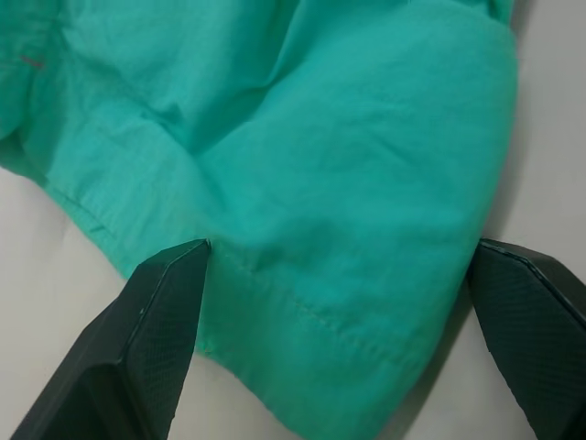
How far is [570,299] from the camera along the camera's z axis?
0.203 feet

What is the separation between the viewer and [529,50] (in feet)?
0.309

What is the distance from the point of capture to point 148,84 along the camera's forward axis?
5.11 inches

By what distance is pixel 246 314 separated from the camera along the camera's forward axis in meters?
0.101

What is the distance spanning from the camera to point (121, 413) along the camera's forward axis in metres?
0.058

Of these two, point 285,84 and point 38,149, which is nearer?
point 285,84

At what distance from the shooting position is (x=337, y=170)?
0.305 ft

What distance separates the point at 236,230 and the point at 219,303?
22 mm

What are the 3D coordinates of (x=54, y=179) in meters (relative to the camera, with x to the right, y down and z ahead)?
(-0.100, -0.017, 0.151)

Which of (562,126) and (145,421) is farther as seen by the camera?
(562,126)

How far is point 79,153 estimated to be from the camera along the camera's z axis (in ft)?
0.479

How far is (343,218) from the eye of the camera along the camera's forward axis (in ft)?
0.296

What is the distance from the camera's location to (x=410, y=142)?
86 millimetres

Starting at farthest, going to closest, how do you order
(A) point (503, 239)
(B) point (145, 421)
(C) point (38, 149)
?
1. (C) point (38, 149)
2. (A) point (503, 239)
3. (B) point (145, 421)

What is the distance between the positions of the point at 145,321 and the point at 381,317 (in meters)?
0.052

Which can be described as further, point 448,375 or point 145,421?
point 448,375

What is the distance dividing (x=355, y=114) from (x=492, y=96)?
3.1 cm

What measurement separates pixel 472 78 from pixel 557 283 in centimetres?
4.7

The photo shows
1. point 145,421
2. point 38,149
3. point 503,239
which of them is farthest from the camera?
point 38,149

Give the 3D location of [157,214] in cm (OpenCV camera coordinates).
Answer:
(-4.5, -0.1, 12.0)

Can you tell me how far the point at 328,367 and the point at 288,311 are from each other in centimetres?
1.7

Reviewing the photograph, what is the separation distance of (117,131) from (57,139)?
3.7cm

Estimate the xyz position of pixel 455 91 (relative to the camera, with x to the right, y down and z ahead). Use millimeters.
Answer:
(38, -30, 82)
